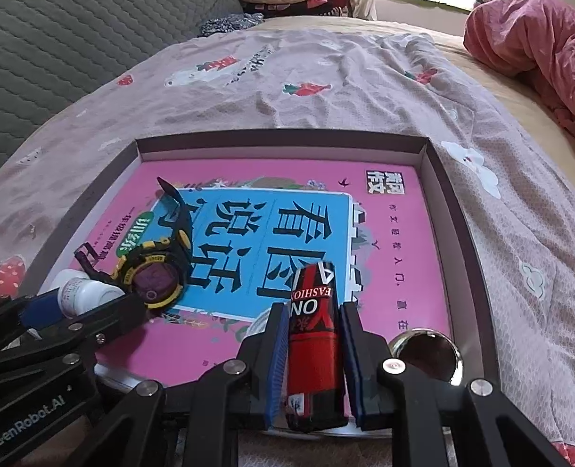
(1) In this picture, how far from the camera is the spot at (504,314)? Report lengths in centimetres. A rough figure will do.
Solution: 13 cm
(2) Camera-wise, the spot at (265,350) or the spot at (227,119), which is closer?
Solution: the spot at (265,350)
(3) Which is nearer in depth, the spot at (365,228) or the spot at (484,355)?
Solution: the spot at (484,355)
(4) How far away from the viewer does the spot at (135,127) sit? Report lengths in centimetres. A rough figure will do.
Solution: 37 cm
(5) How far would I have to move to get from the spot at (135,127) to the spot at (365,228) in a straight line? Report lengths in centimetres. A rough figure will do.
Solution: 37 cm
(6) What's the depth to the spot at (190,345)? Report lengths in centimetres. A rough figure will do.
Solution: 15 cm
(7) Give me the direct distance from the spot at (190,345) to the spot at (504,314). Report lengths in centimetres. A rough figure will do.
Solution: 18 cm
